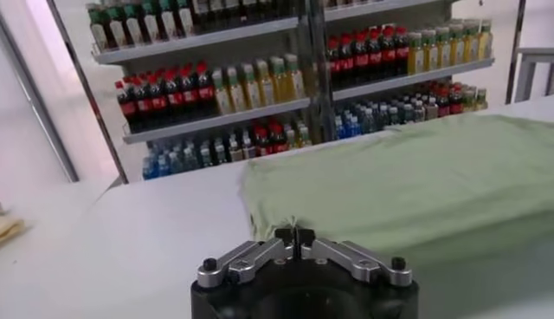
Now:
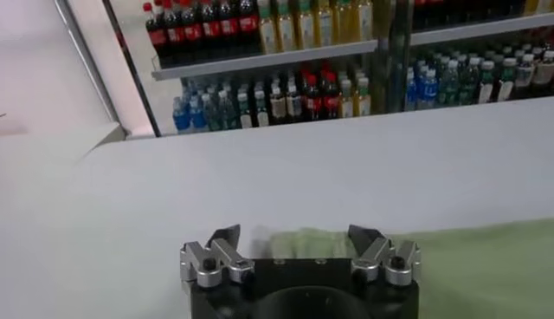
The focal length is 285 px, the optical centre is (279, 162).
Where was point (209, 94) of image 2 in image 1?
[175, 152]
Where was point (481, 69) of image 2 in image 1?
[389, 113]
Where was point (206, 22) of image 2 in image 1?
[171, 94]
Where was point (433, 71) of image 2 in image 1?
[355, 117]
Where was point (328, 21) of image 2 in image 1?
[270, 86]
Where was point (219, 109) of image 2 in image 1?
[185, 164]
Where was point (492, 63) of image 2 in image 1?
[395, 108]
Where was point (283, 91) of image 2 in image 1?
[239, 144]
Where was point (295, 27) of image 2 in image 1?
[244, 93]
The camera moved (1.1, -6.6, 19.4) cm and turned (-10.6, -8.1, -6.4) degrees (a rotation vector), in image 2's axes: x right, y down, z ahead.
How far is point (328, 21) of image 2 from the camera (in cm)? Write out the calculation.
Match in image 1: (270, 86)
Lens distortion: small
Without the rotation = (270, 86) rotated by (10.6, 8.1, 6.4) degrees = (324, 27)
Parallax in y = 27 − 21 = 6 px, too small to triangulate
Estimated depth ≈ 102.6 cm
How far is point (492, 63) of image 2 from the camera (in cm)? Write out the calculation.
Match in image 1: (395, 108)
Lens distortion: small
Without the rotation = (395, 108) rotated by (10.6, 8.1, 6.4) degrees = (462, 62)
Parallax in x = 462 − 492 = -30 px
Pixels from centre = 462 − 279 = 183 px
Depth = (focal length × move right − pixels from centre × move ahead) / parallax = (285 × 1.1 − 183 × 19.4) / (-30) = (313.5 − 3550.2) / (-30) = -3236.7 / (-30) = 107.9 cm
